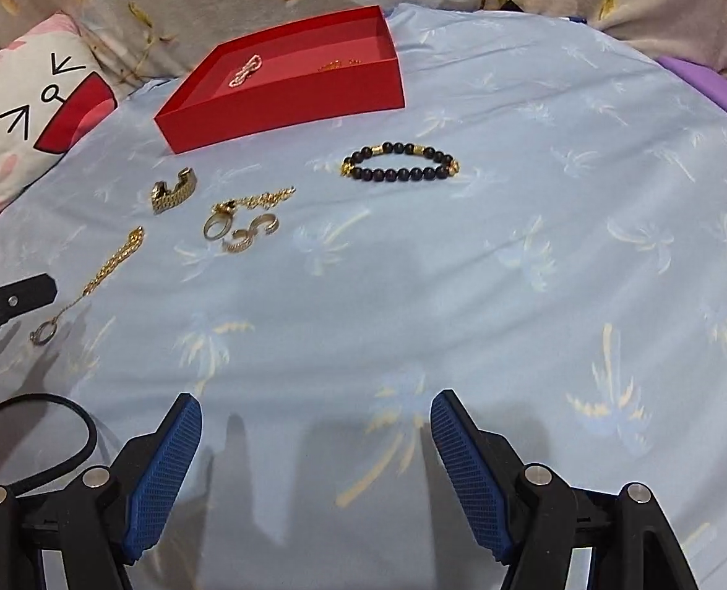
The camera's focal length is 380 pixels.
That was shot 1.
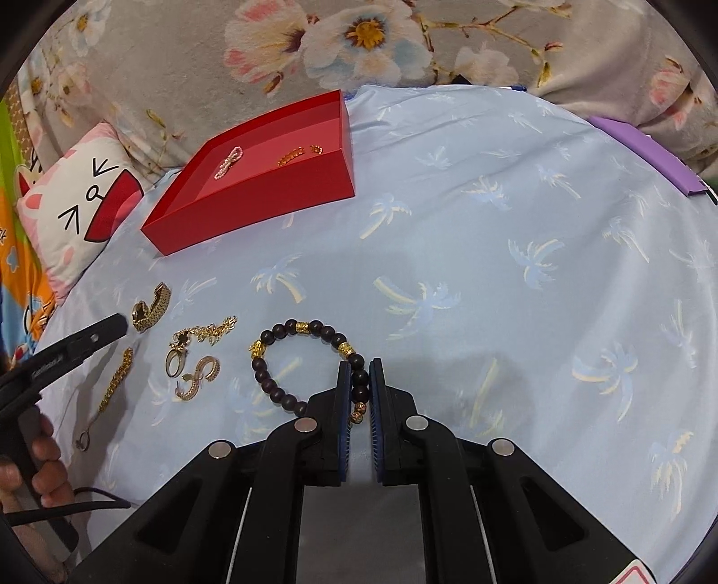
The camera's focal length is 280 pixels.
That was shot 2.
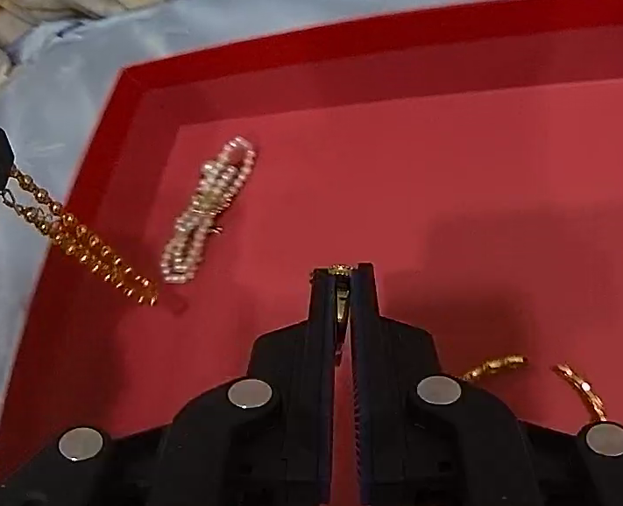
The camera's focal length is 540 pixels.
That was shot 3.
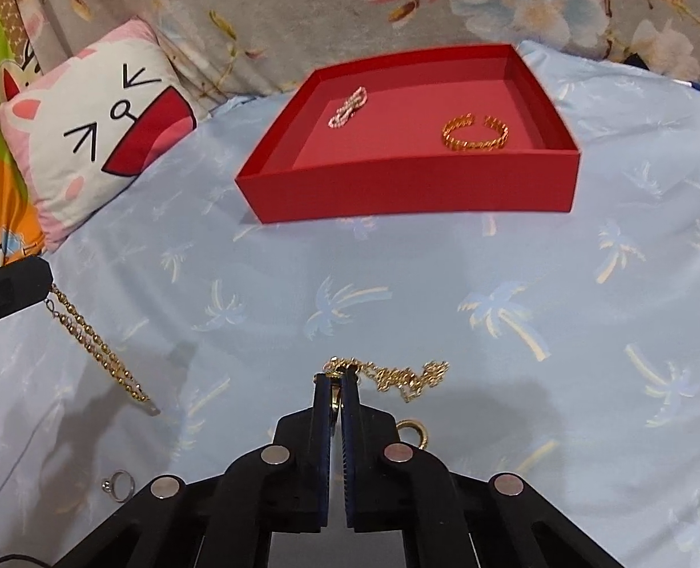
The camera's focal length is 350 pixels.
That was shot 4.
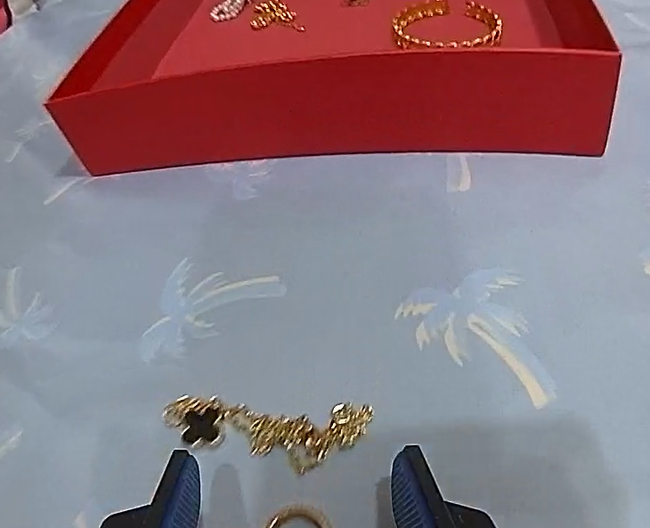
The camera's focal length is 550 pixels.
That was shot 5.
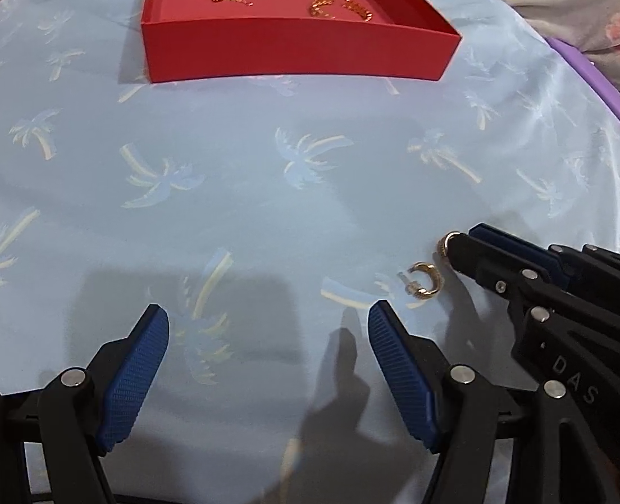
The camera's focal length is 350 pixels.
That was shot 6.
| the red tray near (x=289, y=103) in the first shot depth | 0.31 m |
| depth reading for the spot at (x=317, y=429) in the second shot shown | 0.07 m |
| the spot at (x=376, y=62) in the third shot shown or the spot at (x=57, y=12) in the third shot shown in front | the spot at (x=376, y=62) in the third shot shown |
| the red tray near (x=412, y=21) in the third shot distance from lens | 0.18 m |
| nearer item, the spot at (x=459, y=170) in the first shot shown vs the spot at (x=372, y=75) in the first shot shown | the spot at (x=459, y=170) in the first shot shown |
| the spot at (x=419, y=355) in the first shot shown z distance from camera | 0.15 m |
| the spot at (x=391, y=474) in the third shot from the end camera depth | 0.07 m |
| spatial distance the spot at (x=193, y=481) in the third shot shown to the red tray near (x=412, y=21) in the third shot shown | 0.17 m |
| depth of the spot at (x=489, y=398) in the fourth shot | 0.14 m |
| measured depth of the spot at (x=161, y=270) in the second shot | 0.25 m |
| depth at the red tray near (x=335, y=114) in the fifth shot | 0.21 m |
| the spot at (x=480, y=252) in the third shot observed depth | 0.18 m |
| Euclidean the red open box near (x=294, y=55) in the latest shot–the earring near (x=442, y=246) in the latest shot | 0.16 m |
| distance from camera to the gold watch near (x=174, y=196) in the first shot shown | 0.26 m |
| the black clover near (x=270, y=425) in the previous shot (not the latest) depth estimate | 0.15 m |
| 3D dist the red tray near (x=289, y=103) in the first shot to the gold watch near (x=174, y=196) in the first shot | 0.13 m |
